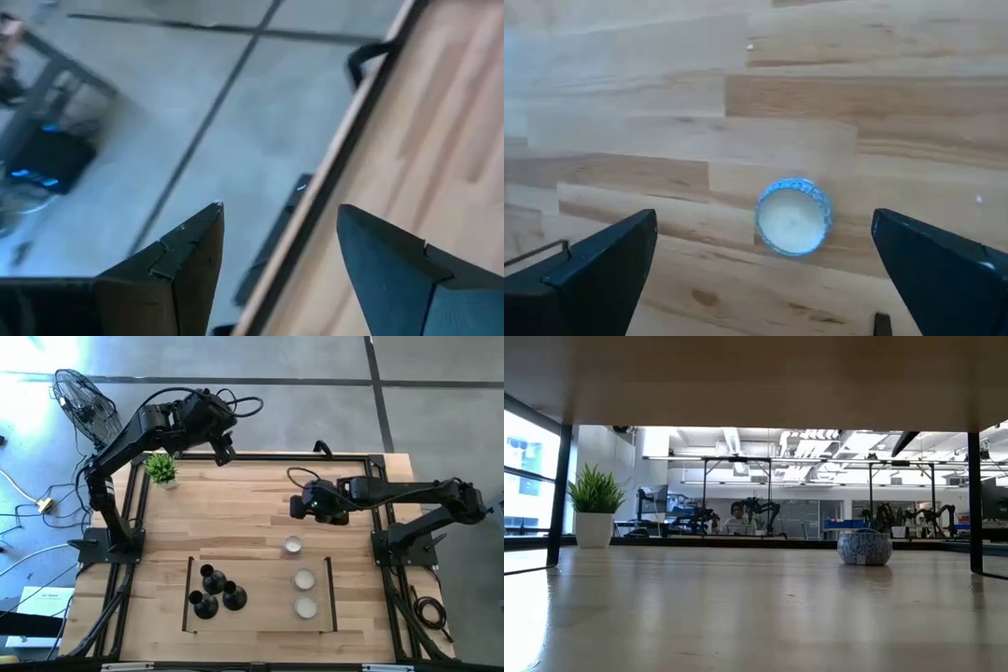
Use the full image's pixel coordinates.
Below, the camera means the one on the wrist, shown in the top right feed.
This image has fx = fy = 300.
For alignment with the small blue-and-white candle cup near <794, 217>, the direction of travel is right.
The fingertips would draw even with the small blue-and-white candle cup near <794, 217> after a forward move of 12.3 cm.
